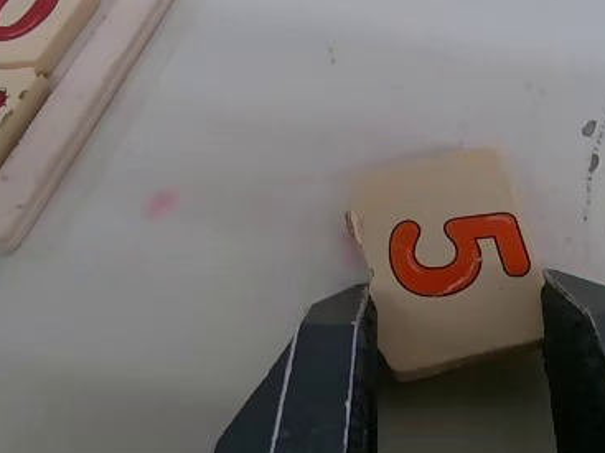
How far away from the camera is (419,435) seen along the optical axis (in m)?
0.091

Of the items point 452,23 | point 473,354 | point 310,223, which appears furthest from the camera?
point 452,23

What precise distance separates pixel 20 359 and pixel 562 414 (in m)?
0.081

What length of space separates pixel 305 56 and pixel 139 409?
0.075 metres

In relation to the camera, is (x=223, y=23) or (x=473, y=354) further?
(x=223, y=23)

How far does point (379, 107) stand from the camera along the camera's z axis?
4.86 inches

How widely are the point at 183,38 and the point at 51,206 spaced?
4.5cm

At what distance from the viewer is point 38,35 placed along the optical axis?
13.7 cm

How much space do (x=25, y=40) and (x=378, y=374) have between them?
98 millimetres

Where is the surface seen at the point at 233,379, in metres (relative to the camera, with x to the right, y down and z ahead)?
(-0.010, 0.023, 0.098)

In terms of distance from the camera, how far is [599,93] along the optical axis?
0.120m

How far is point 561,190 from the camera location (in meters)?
0.109

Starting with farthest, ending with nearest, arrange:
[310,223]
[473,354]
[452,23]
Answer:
1. [452,23]
2. [310,223]
3. [473,354]

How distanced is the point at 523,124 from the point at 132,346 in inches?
3.11

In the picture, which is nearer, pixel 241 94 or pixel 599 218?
pixel 599 218

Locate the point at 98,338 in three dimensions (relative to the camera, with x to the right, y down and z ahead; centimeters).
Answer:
(-3.2, 1.8, 10.5)

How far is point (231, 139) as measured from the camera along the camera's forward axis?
4.83 inches

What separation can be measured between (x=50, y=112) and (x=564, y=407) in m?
0.104

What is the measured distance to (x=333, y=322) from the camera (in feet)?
0.276

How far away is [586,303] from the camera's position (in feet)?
0.257

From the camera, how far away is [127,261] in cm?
11.2

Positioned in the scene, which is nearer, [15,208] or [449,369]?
[449,369]

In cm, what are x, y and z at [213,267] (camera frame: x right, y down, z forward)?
(-1.4, 0.7, 10.9)
